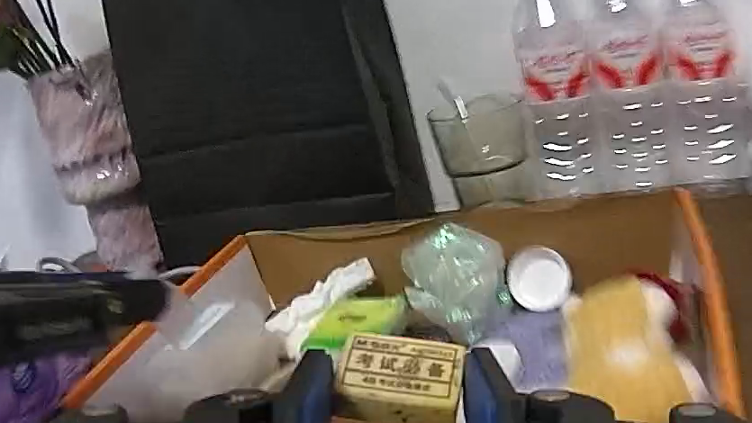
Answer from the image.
With a gradient filter shading the upper part of the frame, which of the yellow plush toy or the white cap seen at [539, 276] receives heavier shading?
The white cap

If a crop mistakenly cut the white cap seen at [539, 276] out of the photo, which half was removed, right or left?
Right

If this photo were printed across a two-page spread, which page would the orange cardboard box seen at [711, 269] be on, right or left?
Right

Does a band rising from the image's bottom edge touch the white cap seen at [539, 276] before it touches the yellow plush toy?
No

